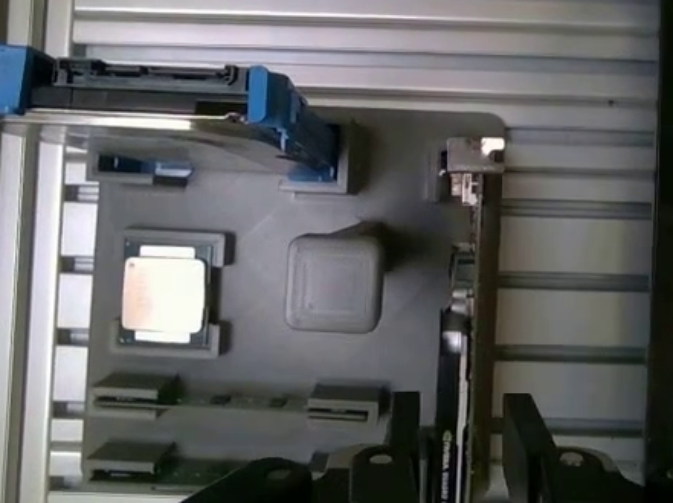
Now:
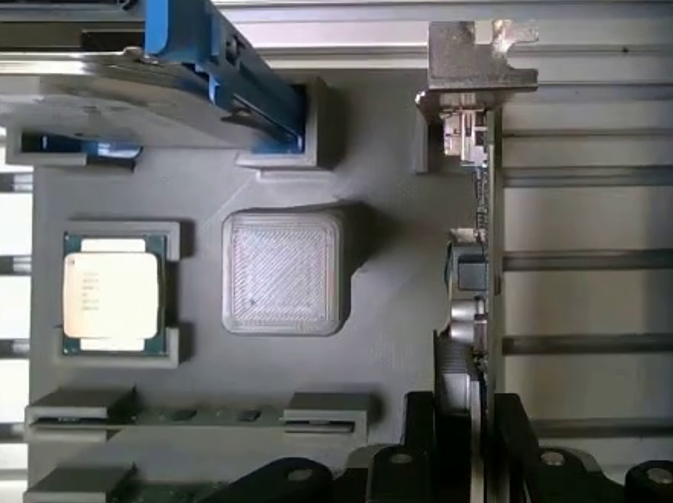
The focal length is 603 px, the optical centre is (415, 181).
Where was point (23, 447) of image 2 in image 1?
[79, 422]
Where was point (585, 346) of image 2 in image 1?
[567, 356]
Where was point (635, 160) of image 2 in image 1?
[616, 197]
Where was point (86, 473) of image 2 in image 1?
[134, 446]
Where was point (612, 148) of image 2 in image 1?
[598, 186]
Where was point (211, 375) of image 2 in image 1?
[244, 366]
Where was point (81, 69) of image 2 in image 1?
[189, 126]
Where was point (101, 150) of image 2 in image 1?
[157, 168]
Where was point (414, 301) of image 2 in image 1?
[422, 310]
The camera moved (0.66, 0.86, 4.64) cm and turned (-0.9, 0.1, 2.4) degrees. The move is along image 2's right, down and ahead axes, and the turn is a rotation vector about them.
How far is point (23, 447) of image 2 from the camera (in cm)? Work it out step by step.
Same point in image 1: (79, 422)
Lens distortion: small
Without the rotation = (79, 422) rotated by (0.9, -0.1, -2.4) degrees = (90, 425)
Shift in x = 90 - 23 = 67 px
Pixels from centre = 90 - 415 = -325 px
Depth = (focal length * move right - pixels from centre * move ahead) / shift = (603 * 0.66 - (-325) * 4.64) / 67 = (397.98 - (-1508)) / 67 = 1905.98 / 67 = 28.4 cm
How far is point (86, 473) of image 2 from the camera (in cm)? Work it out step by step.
Same point in image 1: (134, 446)
Lens distortion: small
Without the rotation = (134, 446) rotated by (0.9, -0.1, -2.4) degrees = (146, 446)
Shift in x = 146 - 86 = 60 px
Pixels from centre = 146 - 415 = -269 px
Depth = (focal length * move right - pixels from centre * move ahead) / shift = (603 * 0.66 - (-269) * 4.64) / 60 = (397.98 - (-1248.16)) / 60 = 1646.14 / 60 = 27.4 cm
